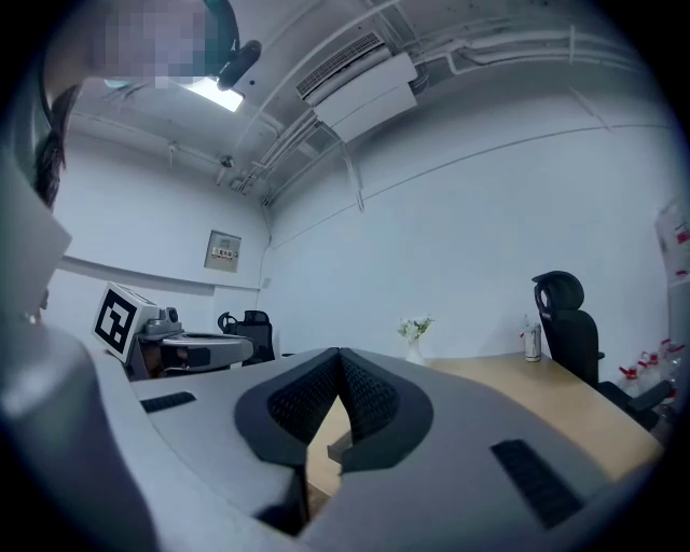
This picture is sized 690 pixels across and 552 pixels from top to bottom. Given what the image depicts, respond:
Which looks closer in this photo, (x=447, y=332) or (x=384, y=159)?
(x=447, y=332)

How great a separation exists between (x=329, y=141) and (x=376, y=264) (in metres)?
1.934

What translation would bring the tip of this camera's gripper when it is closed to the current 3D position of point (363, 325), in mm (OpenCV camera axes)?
(193, 405, 1183)

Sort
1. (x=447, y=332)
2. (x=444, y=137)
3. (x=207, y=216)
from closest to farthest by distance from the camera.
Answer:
1. (x=447, y=332)
2. (x=444, y=137)
3. (x=207, y=216)

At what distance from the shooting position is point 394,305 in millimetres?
1161

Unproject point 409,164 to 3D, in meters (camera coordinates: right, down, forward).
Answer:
(0.613, -0.952, 1.252)

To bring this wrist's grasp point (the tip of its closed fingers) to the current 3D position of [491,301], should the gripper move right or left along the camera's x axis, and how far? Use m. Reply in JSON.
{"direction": "right", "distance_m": 0.907}

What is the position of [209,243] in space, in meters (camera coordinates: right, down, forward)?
(-1.824, -0.368, 1.874)

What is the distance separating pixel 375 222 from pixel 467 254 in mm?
778

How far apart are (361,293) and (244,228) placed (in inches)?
84.69

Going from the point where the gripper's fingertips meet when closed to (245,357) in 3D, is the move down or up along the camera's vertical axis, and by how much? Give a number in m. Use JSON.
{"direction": "down", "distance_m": 0.050}

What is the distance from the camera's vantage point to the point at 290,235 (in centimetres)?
221.0

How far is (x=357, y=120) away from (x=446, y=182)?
108.3 cm

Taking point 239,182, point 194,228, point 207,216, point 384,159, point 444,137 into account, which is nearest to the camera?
point 444,137

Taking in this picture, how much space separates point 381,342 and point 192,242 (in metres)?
2.511

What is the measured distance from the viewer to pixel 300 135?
5.286 feet

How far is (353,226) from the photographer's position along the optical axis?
153.6 cm

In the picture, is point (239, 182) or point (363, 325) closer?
point (363, 325)

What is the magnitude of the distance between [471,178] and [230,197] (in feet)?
10.055

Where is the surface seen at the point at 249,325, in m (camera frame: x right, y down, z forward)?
(-1.023, 0.619, 1.619)

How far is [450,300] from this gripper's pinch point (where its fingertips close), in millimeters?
1092

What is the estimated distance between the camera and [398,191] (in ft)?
4.220

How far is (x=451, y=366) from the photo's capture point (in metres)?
0.724

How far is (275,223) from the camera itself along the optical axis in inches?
101.69

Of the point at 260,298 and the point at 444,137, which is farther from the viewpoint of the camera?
the point at 260,298

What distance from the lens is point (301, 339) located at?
68.03 inches

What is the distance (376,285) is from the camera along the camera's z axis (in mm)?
1279
